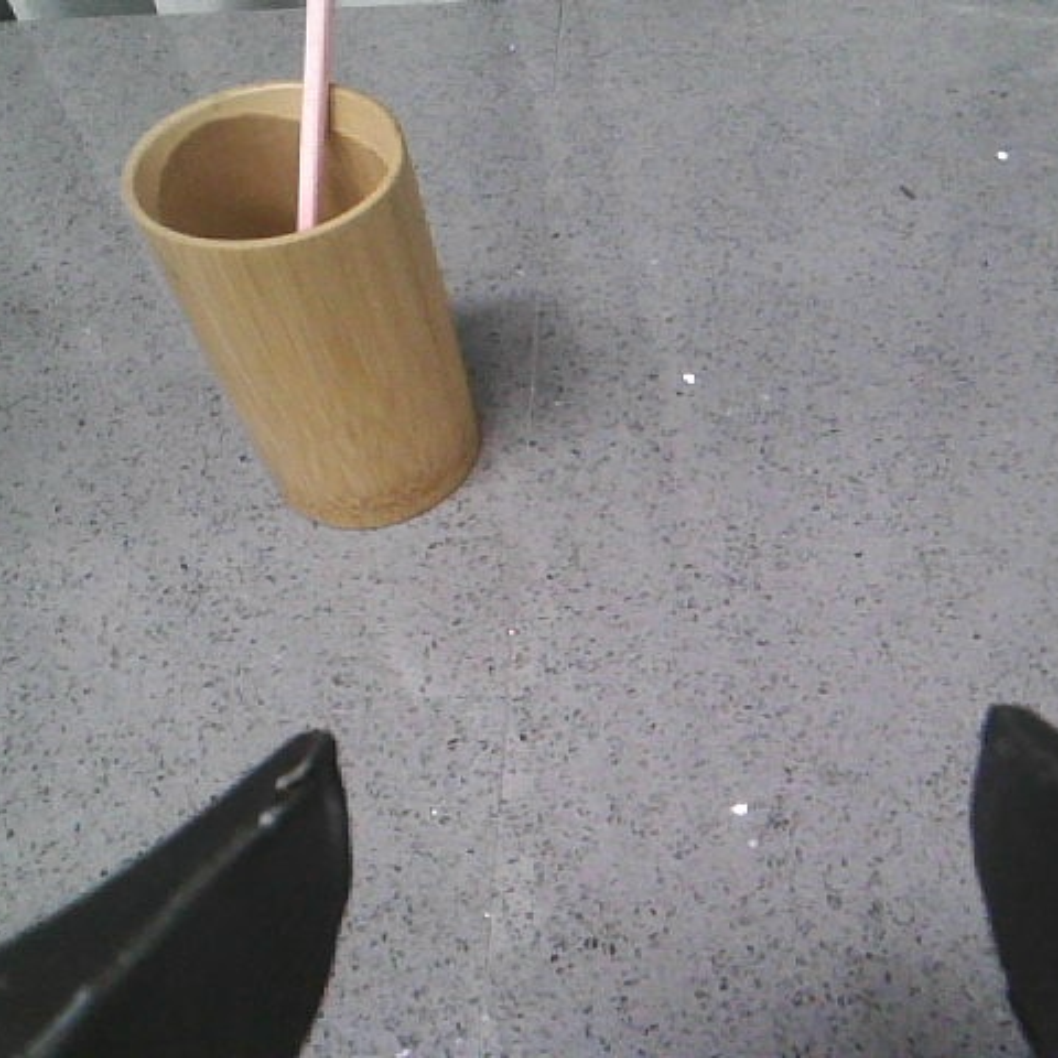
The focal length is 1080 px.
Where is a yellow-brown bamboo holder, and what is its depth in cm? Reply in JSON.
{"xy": [322, 325], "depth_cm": 31.4}
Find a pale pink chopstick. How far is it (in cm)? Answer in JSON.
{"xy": [314, 126], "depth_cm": 33.0}
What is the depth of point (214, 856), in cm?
8.6
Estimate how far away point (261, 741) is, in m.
0.345
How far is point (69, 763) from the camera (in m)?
0.342
